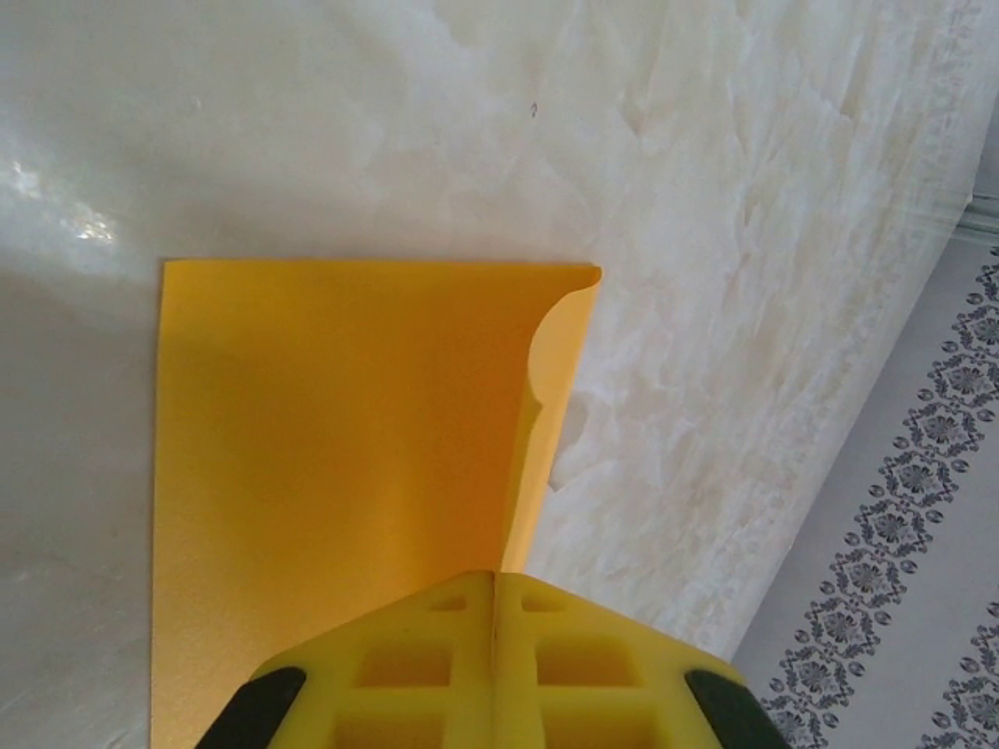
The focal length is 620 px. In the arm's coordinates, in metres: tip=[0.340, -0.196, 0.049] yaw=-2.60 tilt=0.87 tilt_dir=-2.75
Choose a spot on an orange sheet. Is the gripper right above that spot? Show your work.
Orange sheet: at (359, 414)
Where the gripper would land: (358, 505)
Error right in the image: about 0.003 m
Error up in the image: about 0.018 m
Image right, in the arm's axes = (cos(yaw), sin(yaw)) = (cos(-2.60), sin(-2.60)) = (-0.857, -0.516)
Image up, in the arm's axes = (-sin(yaw), cos(yaw)) = (0.516, -0.857)
Move = error right * image right + error up * image up = 0.003 * (-0.857, -0.516) + 0.018 * (0.516, -0.857) = (0.007, -0.017) m
Goal = tip + move = (0.340, -0.196) + (0.007, -0.017) = (0.347, -0.213) m
Length of the move = sqrt(0.007^2 + (-0.017)^2) = 0.018 m
Lined up (within 0.02 m)? 0.018 < 0.02, so yes
